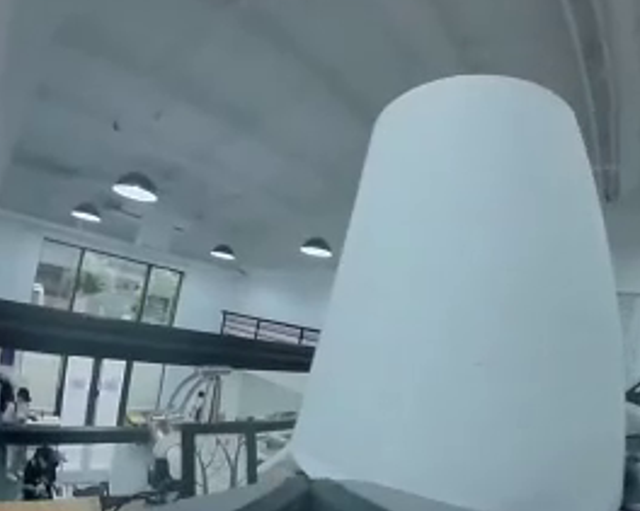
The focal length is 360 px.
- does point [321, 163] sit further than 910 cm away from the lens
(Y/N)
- N
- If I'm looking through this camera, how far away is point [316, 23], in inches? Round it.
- Roughly 122 in
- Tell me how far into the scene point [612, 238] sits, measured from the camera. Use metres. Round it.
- Roughly 4.49 m
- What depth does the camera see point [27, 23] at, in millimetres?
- Roughly 2909 mm
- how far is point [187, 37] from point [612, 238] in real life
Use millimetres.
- Roughly 5881 mm
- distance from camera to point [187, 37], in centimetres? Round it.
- Roughly 335 cm
